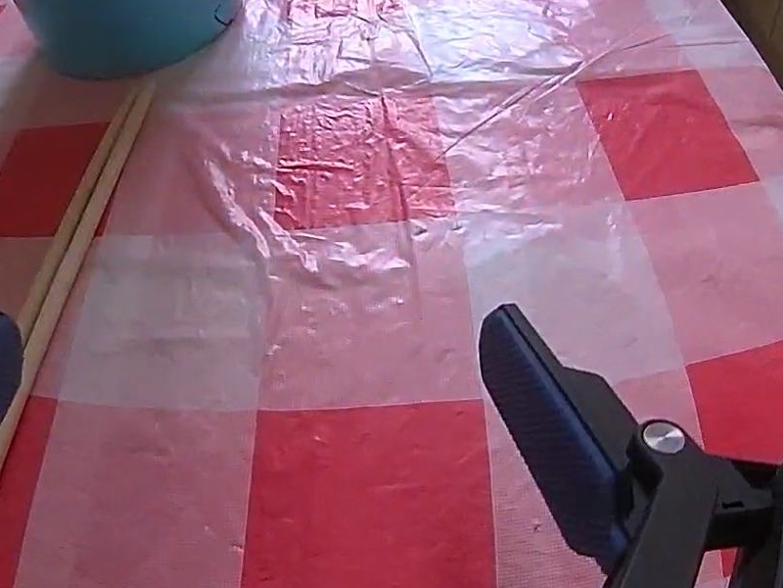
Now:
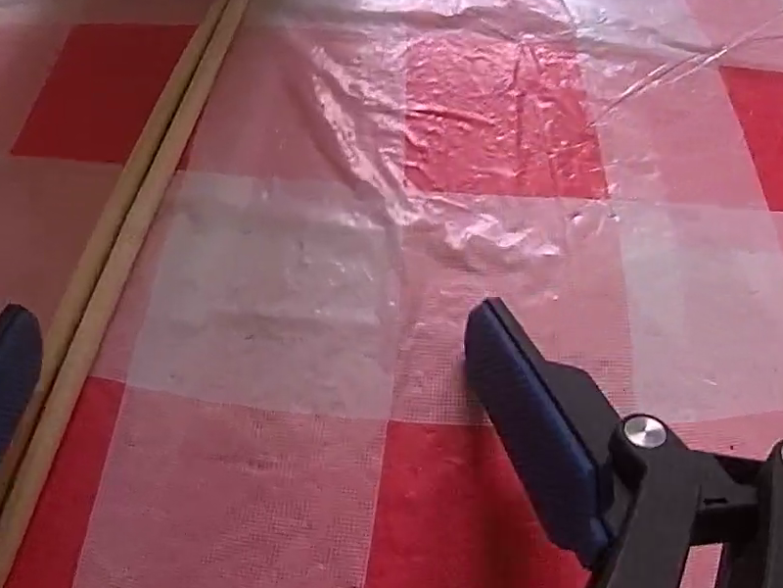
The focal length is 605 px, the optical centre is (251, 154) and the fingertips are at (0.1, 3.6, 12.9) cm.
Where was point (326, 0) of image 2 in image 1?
[217, 86]
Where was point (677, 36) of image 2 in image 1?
[536, 63]
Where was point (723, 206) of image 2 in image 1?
[575, 204]
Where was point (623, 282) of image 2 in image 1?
[467, 283]
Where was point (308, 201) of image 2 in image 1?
[196, 249]
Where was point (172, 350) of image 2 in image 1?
[92, 371]
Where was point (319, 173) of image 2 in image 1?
[205, 227]
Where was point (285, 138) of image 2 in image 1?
[179, 202]
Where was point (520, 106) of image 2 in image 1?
[376, 150]
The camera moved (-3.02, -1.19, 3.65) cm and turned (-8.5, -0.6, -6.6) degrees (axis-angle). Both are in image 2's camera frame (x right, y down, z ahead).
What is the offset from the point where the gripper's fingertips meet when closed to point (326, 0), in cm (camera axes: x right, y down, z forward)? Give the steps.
In image 1: (217, 86)
Lens distortion: small
Without the rotation = (217, 86) rotated by (8.5, 0.6, 6.6) degrees = (236, -10)
Disparity in x = 236 − 326 = -90 px
Pixels from centre = 236 − 251 = -15 px
Depth = (focal length × move right − pixels from centre × move ahead) / disparity = (605 × (-3.02) − (-15) × 3.65) / (-90) = (-1827.1 − (-54.75)) / (-90) = -1772.35 / (-90) = 19.7 cm
Right of the camera ≈ 2.5 cm
Down from the camera ≈ -5.2 cm
From the fingertips = (right, down, depth) − fingertips = (2.5, -5.2, 19.7) − (0.1, 3.6, 12.9) = (2.4, -8.8, 6.8) cm
Is that point where the fingertips would close? no
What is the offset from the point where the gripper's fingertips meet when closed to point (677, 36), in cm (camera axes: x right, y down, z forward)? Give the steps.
In image 1: (536, 63)
Lens distortion: too large to triangulate
Depth ≈ 16.5 cm
Right of the camera ≈ 14.5 cm
Down from the camera ≈ -4.0 cm
From the fingertips = (right, down, depth) − fingertips = (14.5, -4.0, 16.5) − (0.1, 3.6, 12.9) = (14.4, -7.6, 3.6) cm
Is that point where the fingertips would close? no
